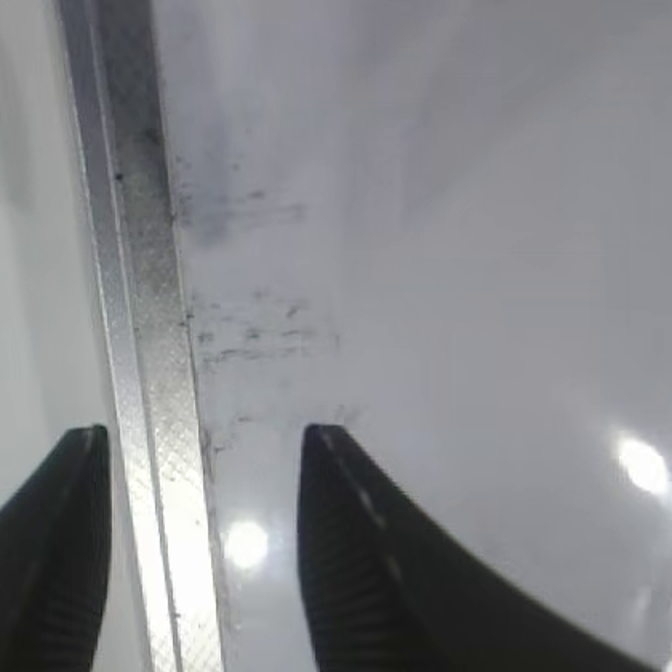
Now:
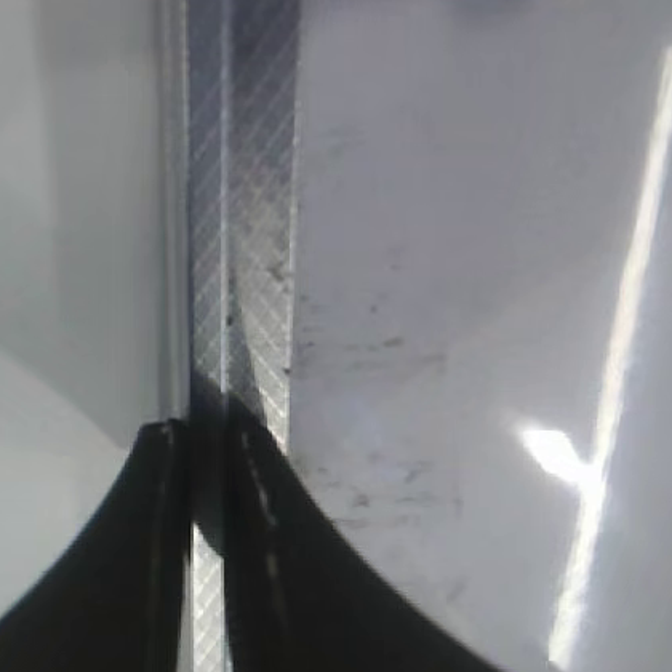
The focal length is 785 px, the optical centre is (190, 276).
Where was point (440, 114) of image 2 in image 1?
[262, 4]
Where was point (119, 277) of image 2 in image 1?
[38, 149]
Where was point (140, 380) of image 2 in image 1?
[64, 233]
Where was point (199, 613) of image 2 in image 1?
[125, 421]
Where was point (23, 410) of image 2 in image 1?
out of view
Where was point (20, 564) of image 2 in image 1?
out of view
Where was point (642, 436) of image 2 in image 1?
[489, 275]
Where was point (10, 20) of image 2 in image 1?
out of view
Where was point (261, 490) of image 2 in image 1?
on the gripper
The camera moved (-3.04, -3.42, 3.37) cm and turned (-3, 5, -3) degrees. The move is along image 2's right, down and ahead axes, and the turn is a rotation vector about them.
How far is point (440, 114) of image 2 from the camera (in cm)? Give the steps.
Same point in image 1: (262, 4)
Lens distortion: small
With the camera's turn undone = (262, 4) rotated by (3, -5, 3) degrees = (209, -39)
Parallax in x = 209 − 440 = -231 px
Pixels from centre = 209 − 190 = 19 px
Depth = (focal length × move right − pixels from centre × move ahead) / parallax = (785 × (-3.04) − 19 × 3.37) / (-231) = (-2386.4 − 64.03) / (-231) = -2450.43 / (-231) = 10.6 cm
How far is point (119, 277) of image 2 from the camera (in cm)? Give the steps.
Same point in image 1: (38, 149)
Lens distortion: small
With the camera's turn undone = (38, 149) rotated by (3, -5, 3) degrees = (-28, 93)
Parallax in y = 93 − 277 = -184 px
Pixels from centre = 93 − 276 = -183 px
Depth = (focal length × move down − pixels from centre × move ahead) / parallax = (785 × (-3.42) − (-183) × 3.37) / (-184) = (-2684.7 − (-616.71)) / (-184) = -2067.99 / (-184) = 11.2 cm
